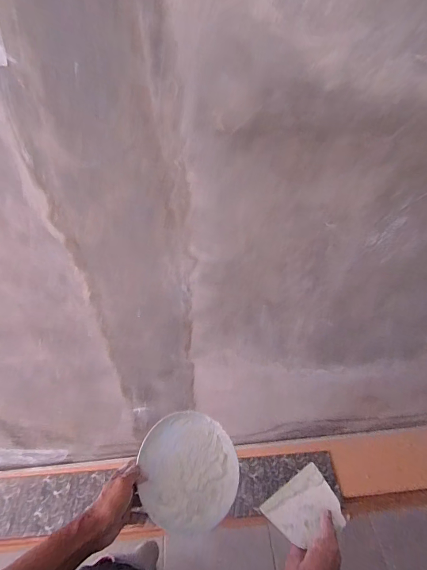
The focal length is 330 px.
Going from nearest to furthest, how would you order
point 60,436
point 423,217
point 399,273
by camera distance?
point 423,217
point 399,273
point 60,436

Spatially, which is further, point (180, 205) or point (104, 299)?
point (104, 299)

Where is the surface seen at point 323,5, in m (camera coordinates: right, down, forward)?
(0.132, -0.335, 0.396)

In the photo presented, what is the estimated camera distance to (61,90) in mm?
435

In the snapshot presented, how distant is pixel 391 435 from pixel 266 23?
1.523 m

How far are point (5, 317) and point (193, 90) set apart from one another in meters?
0.644

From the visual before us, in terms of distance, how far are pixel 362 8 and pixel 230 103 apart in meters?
0.187

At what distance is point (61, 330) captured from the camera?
805 mm

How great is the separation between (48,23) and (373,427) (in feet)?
5.187

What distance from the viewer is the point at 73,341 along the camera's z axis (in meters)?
0.844

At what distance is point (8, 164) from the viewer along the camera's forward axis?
50.4 centimetres

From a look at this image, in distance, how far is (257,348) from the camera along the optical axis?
3.051 feet

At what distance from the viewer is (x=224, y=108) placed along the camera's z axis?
473 millimetres

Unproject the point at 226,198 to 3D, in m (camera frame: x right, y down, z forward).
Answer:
(0.024, -0.154, 0.585)

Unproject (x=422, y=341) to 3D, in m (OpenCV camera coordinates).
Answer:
(0.618, 0.168, 0.974)

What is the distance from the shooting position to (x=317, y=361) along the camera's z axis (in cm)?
103.0

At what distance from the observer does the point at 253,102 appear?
469 mm

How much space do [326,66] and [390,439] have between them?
1462 mm

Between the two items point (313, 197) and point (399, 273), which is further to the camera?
point (399, 273)

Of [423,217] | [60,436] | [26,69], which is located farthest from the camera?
[60,436]

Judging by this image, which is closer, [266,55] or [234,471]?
[266,55]

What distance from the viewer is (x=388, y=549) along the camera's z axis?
121.1 centimetres

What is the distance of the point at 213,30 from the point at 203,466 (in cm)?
65.7
